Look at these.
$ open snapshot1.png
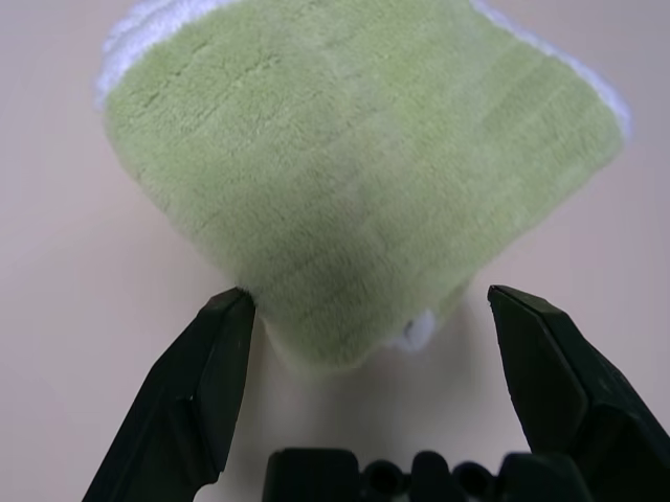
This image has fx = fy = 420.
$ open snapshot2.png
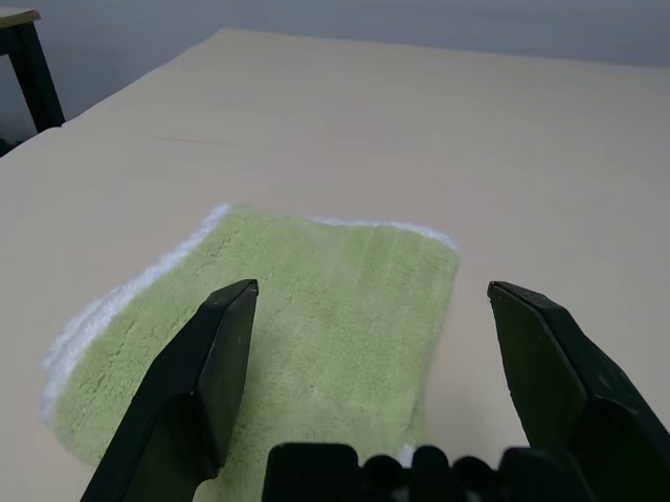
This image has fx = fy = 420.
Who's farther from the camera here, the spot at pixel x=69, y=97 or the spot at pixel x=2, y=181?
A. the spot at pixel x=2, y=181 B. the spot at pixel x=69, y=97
B.
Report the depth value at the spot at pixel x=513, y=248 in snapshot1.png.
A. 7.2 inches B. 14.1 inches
A.
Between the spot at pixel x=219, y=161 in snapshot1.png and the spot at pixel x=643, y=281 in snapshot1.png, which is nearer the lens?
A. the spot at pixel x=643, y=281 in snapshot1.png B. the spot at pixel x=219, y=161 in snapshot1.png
B.
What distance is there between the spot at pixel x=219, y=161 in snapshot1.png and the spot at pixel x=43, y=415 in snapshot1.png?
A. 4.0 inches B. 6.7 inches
A.
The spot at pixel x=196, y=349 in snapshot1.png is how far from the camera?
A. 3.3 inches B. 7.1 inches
A.
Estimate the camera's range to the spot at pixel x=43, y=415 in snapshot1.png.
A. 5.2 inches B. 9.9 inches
A.
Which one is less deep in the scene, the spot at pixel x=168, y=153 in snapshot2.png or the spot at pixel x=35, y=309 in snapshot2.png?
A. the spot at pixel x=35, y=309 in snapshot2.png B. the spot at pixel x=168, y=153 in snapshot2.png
A.
